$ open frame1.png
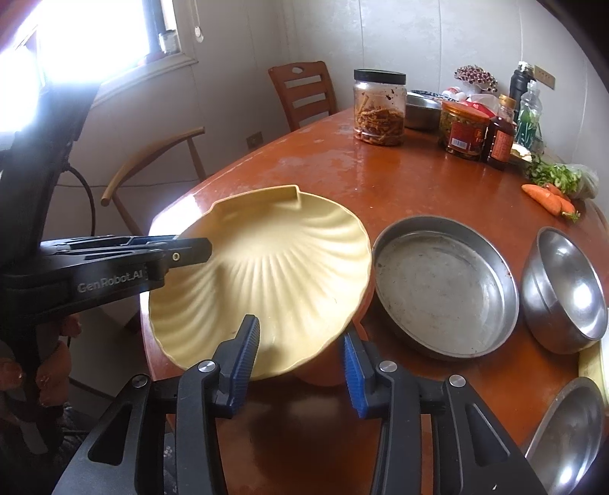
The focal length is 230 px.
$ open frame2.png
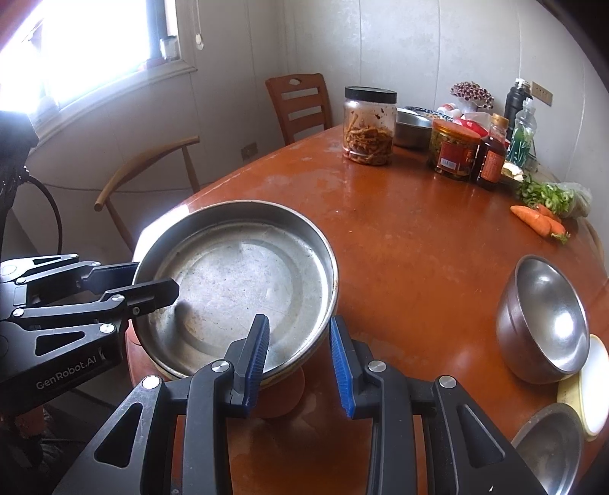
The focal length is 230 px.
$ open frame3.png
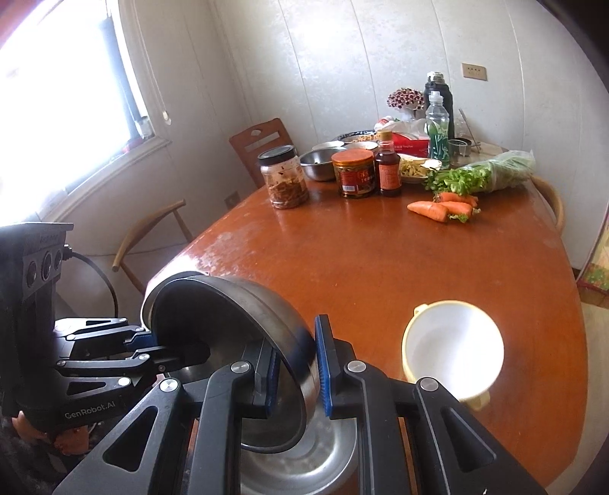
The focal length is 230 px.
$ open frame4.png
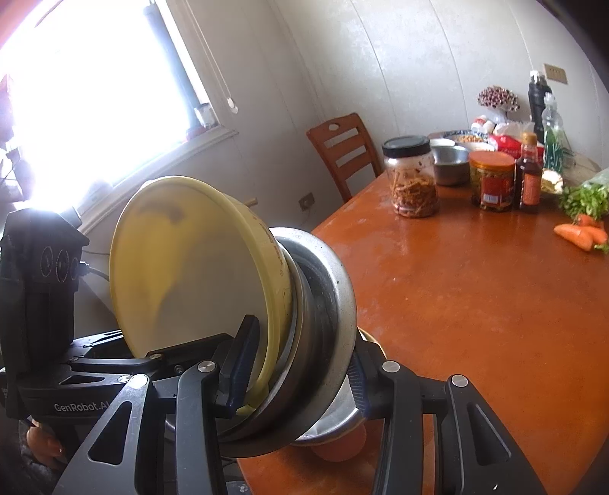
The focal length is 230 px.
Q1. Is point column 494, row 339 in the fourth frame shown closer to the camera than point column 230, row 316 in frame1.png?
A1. Nope

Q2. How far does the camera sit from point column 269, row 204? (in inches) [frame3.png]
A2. 24.2

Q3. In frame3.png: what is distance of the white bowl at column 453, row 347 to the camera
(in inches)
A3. 8.4

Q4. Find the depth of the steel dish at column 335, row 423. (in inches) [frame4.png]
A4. 6.1

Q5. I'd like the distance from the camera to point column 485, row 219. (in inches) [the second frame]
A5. 10.7

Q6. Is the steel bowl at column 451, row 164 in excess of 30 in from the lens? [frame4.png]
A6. Nope

